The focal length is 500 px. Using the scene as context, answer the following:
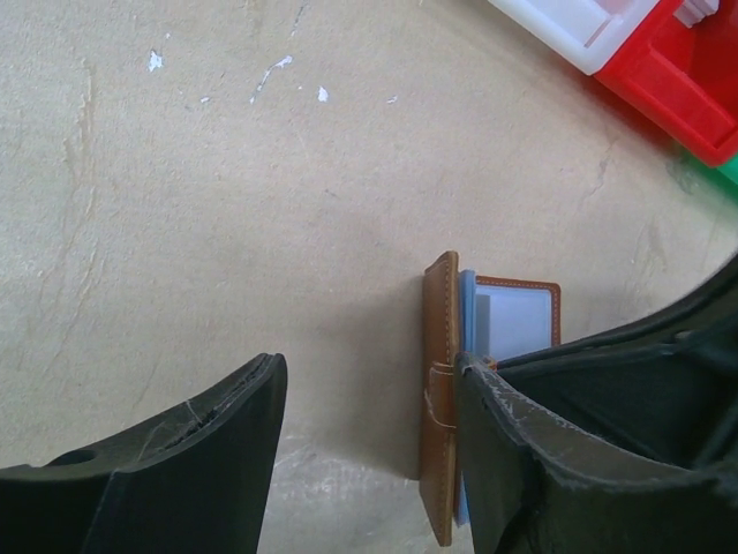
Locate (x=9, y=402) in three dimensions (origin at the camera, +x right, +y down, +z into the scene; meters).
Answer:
(-0.124, 0.043, 0.176)

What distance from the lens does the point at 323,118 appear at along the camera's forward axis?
23.2 centimetres

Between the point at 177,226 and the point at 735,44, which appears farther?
the point at 735,44

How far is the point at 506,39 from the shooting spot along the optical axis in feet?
0.930

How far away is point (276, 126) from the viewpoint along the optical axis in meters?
0.223

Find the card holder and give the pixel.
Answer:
(441, 347)

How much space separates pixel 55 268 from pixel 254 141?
9.1 centimetres

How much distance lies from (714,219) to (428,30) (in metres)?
0.263

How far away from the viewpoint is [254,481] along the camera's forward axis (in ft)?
0.376

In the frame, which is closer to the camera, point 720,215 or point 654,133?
point 654,133

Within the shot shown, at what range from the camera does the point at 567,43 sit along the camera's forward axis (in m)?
0.260

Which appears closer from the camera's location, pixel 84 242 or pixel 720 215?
pixel 84 242

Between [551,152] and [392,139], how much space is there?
108mm

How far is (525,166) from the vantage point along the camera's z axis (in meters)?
0.282

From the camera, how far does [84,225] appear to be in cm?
18.9

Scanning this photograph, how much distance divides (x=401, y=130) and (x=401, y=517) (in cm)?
18.9

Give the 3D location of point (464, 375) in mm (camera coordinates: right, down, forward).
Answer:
(25, 26, 127)

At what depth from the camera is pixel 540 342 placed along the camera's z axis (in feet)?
0.860
